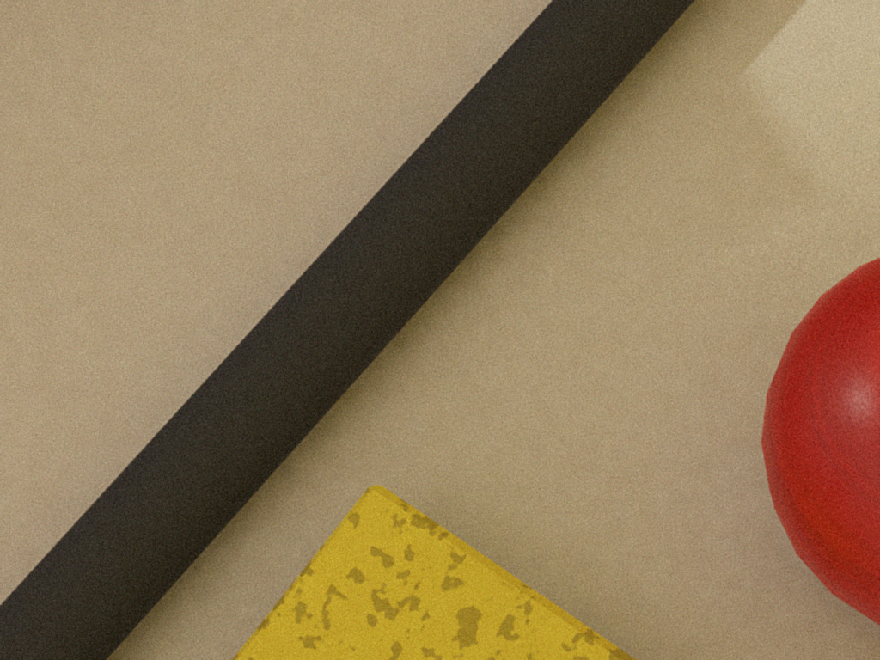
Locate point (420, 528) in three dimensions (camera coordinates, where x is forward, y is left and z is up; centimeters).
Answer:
(38.1, 0.4, -4.0)

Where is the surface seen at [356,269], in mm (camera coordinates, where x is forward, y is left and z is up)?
(412, 18, 13)

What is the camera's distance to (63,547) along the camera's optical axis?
0.400 m

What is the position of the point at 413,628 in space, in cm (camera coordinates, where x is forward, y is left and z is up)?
(37.1, 0.5, -5.9)

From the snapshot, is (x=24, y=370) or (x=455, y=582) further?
(x=24, y=370)

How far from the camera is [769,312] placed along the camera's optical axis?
0.410 meters

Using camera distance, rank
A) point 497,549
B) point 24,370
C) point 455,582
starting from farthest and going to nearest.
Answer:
point 24,370 > point 497,549 > point 455,582

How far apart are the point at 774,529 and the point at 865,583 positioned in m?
0.057

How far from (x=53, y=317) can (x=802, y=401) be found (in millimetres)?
202

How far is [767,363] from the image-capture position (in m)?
0.405

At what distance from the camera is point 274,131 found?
467 millimetres

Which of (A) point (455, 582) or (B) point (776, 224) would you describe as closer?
(A) point (455, 582)

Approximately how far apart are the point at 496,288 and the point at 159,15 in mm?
130

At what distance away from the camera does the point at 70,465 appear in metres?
0.438

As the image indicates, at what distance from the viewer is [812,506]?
1.090 feet

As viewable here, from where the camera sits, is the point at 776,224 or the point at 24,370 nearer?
the point at 776,224

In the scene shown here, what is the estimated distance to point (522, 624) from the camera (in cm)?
36.6

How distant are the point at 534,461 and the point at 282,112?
0.390 ft

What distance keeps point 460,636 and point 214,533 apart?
6.8 centimetres

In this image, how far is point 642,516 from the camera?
0.396 m

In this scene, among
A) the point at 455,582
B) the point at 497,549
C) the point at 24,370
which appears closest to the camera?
the point at 455,582

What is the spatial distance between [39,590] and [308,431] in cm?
6.7

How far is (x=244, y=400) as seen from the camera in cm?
40.4
